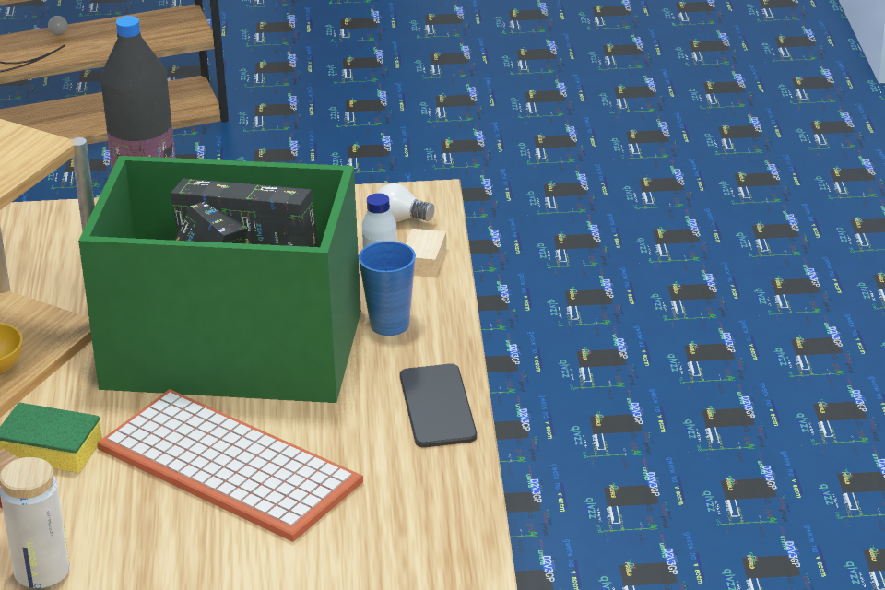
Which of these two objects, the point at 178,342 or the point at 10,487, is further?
the point at 178,342

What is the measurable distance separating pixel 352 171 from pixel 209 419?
358 millimetres

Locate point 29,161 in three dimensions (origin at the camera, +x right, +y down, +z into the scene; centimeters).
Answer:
(-49.6, -16.0, 263.4)

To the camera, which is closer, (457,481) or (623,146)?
(457,481)

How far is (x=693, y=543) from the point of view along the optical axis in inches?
133.43

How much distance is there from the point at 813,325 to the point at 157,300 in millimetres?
1586

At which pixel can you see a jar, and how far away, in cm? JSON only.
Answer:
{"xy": [34, 523], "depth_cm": 236.1}

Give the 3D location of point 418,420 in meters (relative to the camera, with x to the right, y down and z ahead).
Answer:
(-0.028, 0.152, 2.645)

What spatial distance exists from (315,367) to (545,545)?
2.781 feet

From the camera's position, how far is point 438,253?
114.89 inches

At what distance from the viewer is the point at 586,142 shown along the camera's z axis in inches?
173.93

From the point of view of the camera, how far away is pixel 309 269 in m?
2.585

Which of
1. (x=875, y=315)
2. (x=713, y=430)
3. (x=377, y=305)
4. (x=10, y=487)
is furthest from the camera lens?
(x=875, y=315)

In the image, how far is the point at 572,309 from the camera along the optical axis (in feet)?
12.882

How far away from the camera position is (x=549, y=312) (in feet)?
12.855

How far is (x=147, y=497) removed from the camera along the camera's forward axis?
100.30 inches

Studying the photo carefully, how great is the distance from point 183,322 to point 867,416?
1.436 m

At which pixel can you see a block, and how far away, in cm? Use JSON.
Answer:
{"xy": [427, 251], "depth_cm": 291.9}

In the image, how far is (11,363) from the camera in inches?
106.81
